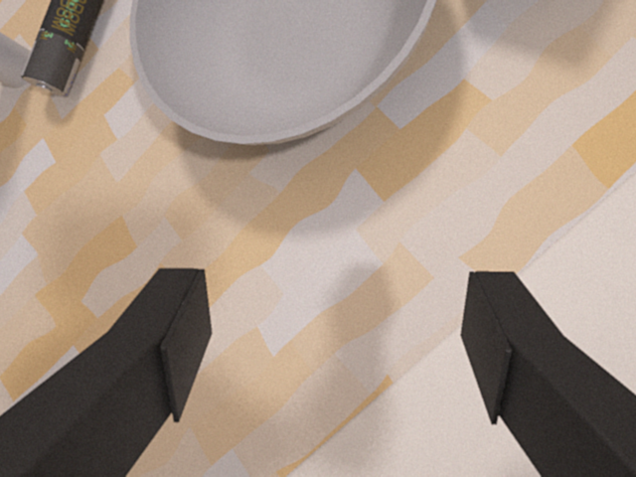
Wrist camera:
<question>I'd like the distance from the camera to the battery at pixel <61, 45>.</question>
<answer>Looks like 253 millimeters.</answer>
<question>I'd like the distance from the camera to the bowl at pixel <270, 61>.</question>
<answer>Looks like 223 millimeters.</answer>
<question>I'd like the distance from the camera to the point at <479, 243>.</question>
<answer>Looks like 180 millimeters.</answer>
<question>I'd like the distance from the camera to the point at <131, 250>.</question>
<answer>Looks like 234 millimeters.</answer>
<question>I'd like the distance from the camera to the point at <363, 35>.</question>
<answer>Looks like 210 millimeters.</answer>
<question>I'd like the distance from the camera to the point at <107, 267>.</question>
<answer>Looks like 237 millimeters.</answer>
